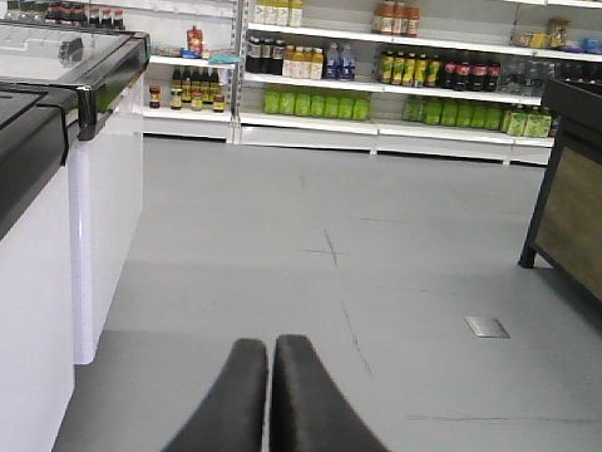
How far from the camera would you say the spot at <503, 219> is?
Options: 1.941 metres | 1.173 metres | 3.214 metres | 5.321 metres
3.214 metres
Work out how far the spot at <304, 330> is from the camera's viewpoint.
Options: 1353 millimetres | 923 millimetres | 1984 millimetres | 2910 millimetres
1984 millimetres
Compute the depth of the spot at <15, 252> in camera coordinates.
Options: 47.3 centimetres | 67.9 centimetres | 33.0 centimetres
67.9 centimetres
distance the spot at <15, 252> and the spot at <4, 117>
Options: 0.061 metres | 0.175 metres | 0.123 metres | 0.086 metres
0.175 metres
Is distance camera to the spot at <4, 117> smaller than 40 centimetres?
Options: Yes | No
No
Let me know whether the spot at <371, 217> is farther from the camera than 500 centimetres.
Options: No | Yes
No
